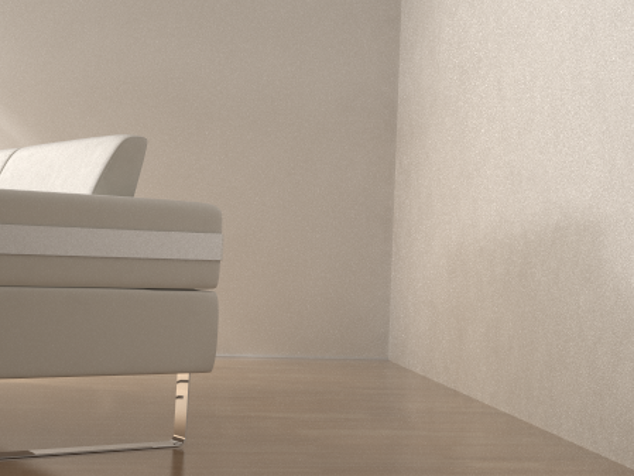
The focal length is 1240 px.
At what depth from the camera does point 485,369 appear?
13.6ft

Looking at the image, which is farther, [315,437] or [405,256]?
[405,256]

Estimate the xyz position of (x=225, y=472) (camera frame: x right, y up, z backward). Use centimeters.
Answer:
(-19, -49, -272)

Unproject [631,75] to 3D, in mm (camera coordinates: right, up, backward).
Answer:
(764, 391, -2936)

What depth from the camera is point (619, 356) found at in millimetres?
2985

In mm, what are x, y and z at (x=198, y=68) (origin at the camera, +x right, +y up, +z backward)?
(-537, 770, -5610)

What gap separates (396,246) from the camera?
223 inches

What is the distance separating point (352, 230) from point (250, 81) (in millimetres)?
828

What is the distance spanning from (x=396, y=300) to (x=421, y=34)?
3.93 feet

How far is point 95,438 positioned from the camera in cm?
315

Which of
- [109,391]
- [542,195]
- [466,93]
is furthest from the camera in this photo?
[466,93]

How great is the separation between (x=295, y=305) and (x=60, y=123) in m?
1.32

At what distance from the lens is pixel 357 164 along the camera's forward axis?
18.7 feet

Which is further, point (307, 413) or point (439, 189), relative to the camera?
point (439, 189)

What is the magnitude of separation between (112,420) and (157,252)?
802mm

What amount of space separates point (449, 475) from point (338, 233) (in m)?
2.99

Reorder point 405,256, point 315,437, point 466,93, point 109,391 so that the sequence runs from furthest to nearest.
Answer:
point 405,256
point 466,93
point 109,391
point 315,437

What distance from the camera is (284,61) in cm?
567

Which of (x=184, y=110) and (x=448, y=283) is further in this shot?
(x=184, y=110)

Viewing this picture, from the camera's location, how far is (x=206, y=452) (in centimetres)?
298

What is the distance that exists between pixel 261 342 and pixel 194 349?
274 centimetres

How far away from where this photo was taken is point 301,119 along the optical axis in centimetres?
568

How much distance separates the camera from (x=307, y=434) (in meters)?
3.32
